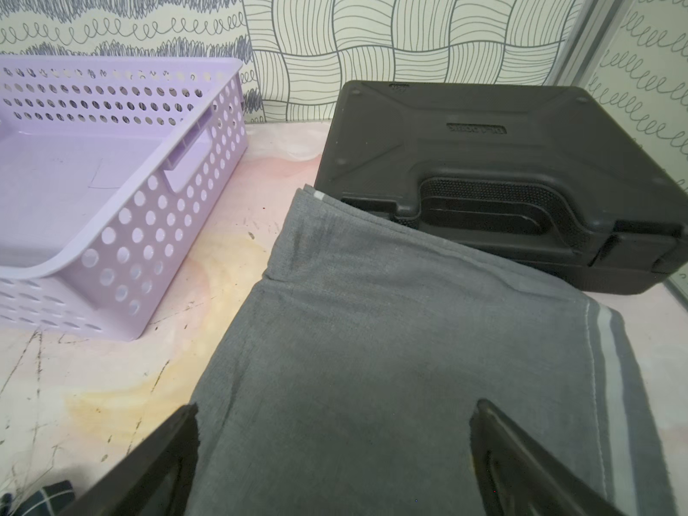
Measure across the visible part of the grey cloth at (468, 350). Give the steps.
Real span ≈ 25.8 cm
Edge pixels: (215, 350), (632, 350)
Span in the image = 632 - 215 = 417 px
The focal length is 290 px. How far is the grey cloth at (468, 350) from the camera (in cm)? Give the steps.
Depth = focal length · real span / span in the image = 290 · 25.8 / 417 = 17.9 cm
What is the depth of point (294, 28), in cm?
34.8
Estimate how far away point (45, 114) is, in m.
0.349
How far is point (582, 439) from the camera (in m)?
0.151
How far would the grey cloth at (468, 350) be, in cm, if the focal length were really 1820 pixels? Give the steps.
Depth = focal length · real span / span in the image = 1820 · 25.8 / 417 = 112.6 cm
